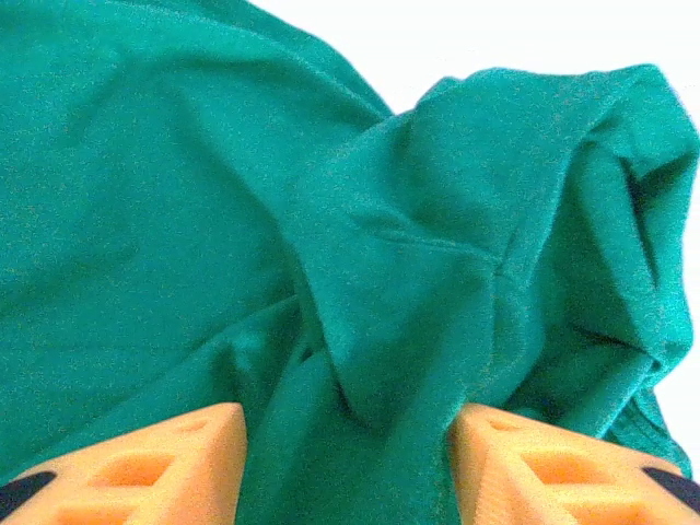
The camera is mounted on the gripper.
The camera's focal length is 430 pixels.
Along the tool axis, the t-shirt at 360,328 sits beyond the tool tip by 0.015 metres.
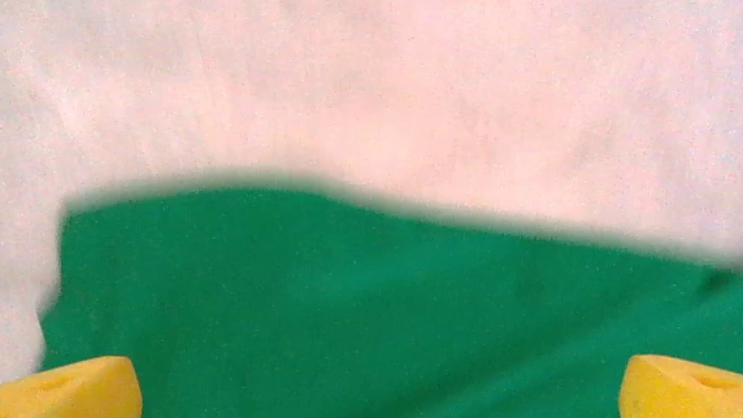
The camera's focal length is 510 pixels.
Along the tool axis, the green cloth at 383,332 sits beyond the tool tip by 0.082 metres.
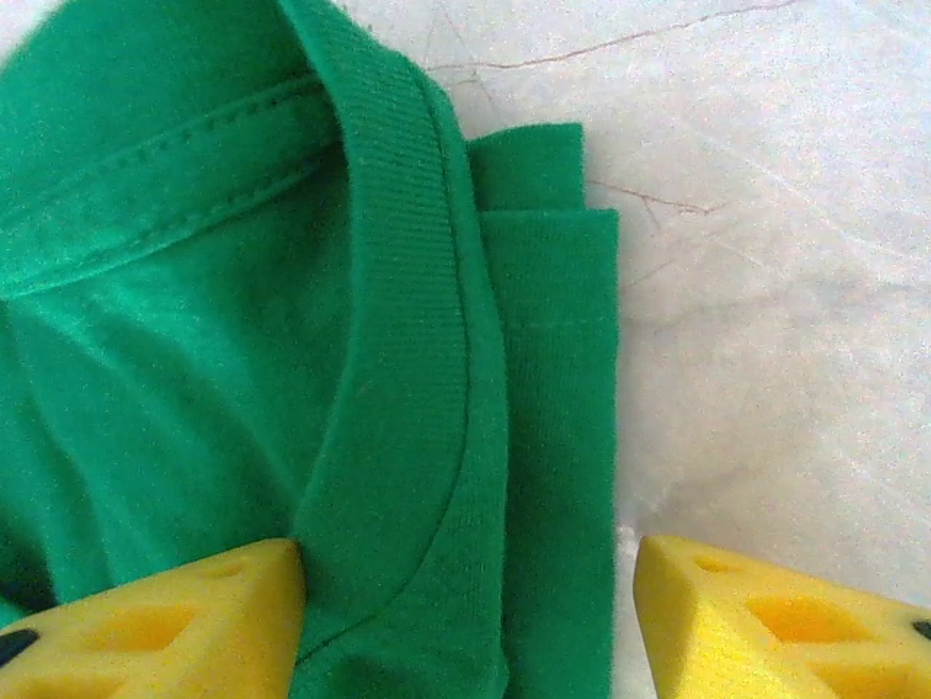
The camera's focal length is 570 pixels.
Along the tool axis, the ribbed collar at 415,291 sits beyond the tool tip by 0.008 metres.
